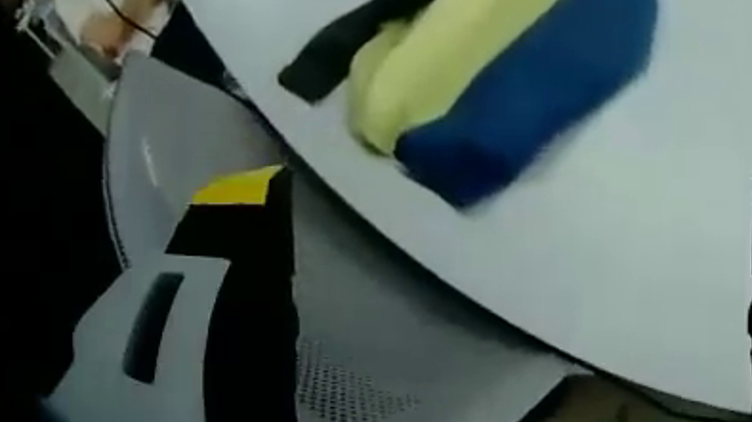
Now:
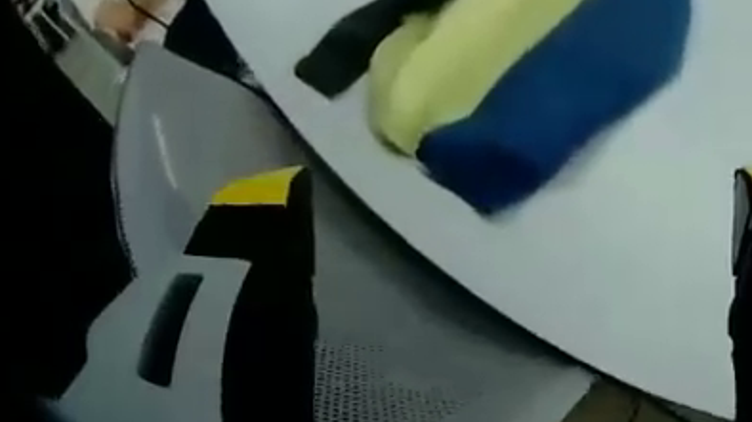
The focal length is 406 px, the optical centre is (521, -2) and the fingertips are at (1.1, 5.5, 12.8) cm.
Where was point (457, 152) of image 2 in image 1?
[433, 150]
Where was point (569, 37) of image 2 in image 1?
[540, 38]
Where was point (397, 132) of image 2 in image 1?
[375, 133]
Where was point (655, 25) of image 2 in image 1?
[623, 25]
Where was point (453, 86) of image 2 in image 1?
[427, 88]
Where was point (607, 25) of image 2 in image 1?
[578, 27]
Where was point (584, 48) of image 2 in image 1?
[555, 49]
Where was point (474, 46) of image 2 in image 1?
[447, 50]
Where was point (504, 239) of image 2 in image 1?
[479, 232]
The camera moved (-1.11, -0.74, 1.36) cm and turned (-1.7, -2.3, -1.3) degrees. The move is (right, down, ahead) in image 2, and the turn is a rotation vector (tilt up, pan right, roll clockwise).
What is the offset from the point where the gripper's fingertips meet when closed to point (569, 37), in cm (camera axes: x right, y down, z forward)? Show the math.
Same point in image 1: (540, 38)
Lens distortion: too large to triangulate
Depth by eye: about 34.4 cm
Right of the camera = (x - centre x) * depth / focal length = (569 - 521) * 34.4 / 406 = 4.1 cm
Down from the camera = (y - centre y) * depth / focal length = (37 - (-2)) * 34.4 / 406 = 3.3 cm
Offset = (right, down, depth) - fingertips = (4.1, 3.3, 34.4) - (1.1, 5.5, 12.8) = (3.0, -2.2, 21.6) cm
Between the fingers? no
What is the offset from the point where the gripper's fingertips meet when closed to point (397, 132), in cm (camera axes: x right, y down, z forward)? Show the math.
Same point in image 1: (375, 133)
Lens distortion: too large to triangulate
Depth by eye: about 30.2 cm
Right of the camera: about -9.9 cm
Down from the camera: about 10.8 cm
Offset = (right, down, depth) - fingertips = (-9.9, 10.8, 30.2) - (1.1, 5.5, 12.8) = (-11.0, 5.3, 17.4) cm
Between the fingers? no
